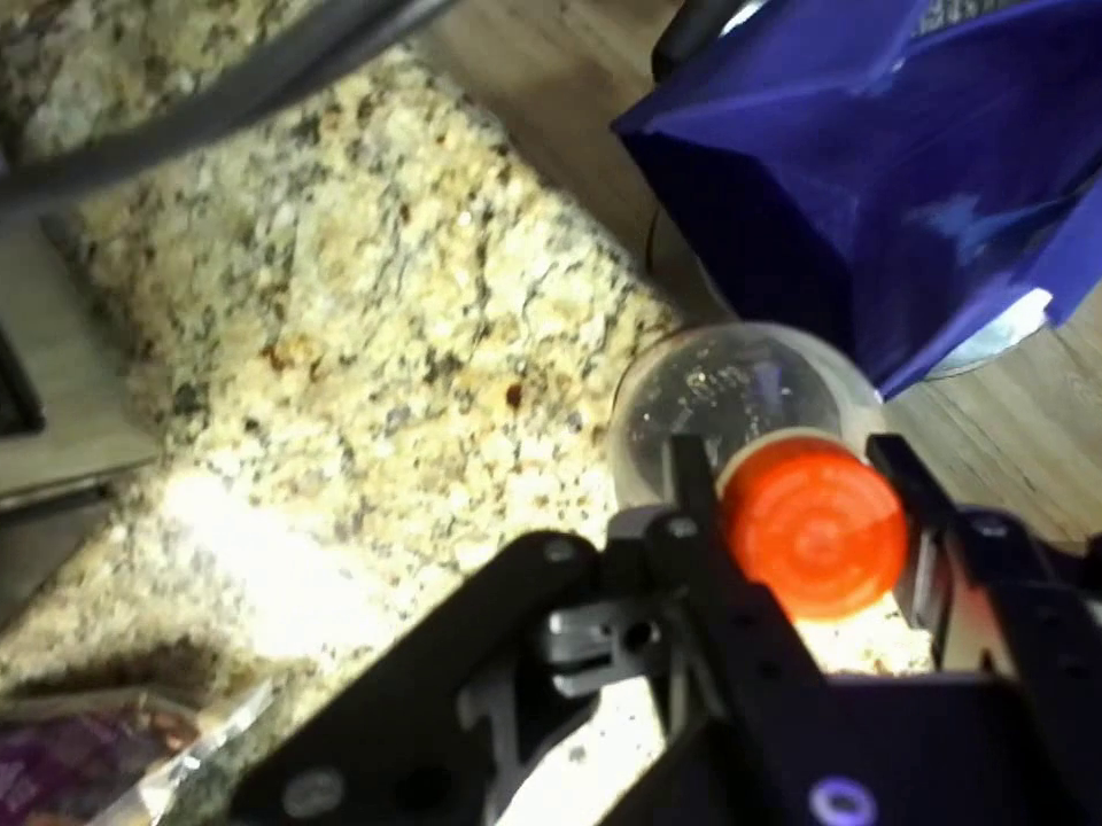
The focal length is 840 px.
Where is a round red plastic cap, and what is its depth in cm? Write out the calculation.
Position in the image: (817, 529)
Edges: (747, 458), (883, 593)
Size in pixels = sqrt((883 - 747)^2 + (593 - 458)^2) = 192 px
Physical size ≈ 3.2 cm
Distance = focal length * physical size / size in pixels = 840 * 3.2 / 192 = 14.0 cm
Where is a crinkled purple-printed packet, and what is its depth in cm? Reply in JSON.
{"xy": [74, 757], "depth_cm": 29.8}
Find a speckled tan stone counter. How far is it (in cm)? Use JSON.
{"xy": [451, 275], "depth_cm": 35.1}
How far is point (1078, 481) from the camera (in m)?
1.25
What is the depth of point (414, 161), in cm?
34.7
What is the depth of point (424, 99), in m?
0.34
